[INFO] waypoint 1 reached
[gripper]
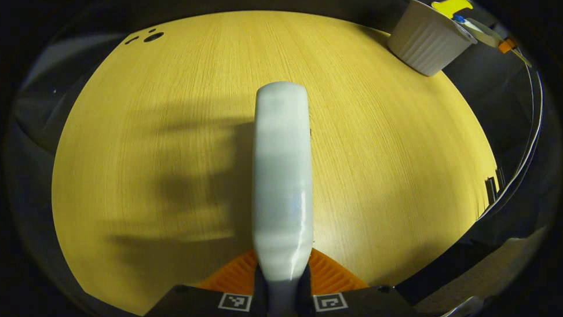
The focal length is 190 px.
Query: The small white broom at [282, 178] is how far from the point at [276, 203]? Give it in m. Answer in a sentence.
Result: It comes to 0.015 m.
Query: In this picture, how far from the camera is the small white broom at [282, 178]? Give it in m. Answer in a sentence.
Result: I'd say 0.100 m.
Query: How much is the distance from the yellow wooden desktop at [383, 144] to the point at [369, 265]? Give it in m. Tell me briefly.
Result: Just about 0.181 m.
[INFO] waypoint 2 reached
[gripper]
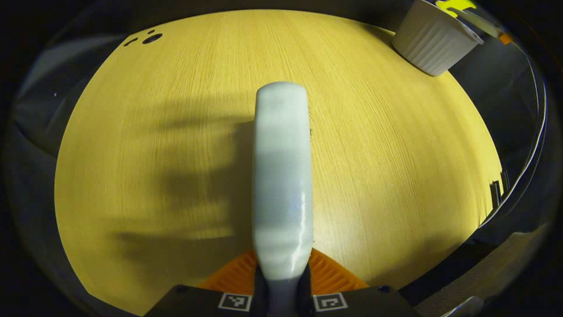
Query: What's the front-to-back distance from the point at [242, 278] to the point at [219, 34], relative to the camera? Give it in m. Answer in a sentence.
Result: My estimate is 0.155 m.
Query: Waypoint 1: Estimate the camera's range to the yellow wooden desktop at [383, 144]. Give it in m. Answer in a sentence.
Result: That's 0.225 m.
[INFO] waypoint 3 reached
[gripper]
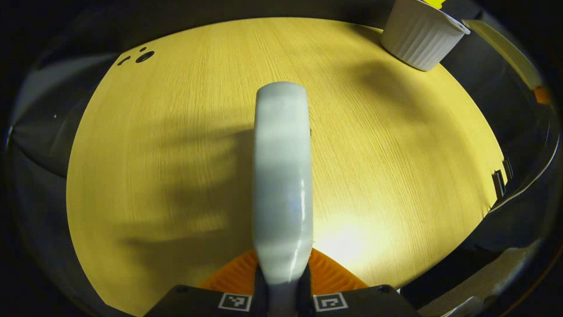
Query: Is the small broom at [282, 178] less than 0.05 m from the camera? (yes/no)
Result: no
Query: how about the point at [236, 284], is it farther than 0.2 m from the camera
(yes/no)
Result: no
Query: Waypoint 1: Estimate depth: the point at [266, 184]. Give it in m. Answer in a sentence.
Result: The point at [266, 184] sits about 0.099 m away.
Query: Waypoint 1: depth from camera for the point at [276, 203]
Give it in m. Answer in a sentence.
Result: I'd say 0.094 m.
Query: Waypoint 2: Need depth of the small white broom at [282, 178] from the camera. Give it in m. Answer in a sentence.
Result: The small white broom at [282, 178] sits about 0.094 m away.
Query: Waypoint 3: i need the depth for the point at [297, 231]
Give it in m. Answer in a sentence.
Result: Its depth is about 0.098 m.
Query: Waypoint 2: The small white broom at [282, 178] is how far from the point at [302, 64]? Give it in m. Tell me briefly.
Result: Estimated: 0.222 m.
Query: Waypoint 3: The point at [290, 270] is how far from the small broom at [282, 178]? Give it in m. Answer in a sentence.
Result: I'd say 0.065 m.
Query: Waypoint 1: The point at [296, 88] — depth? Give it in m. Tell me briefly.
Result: 0.121 m.
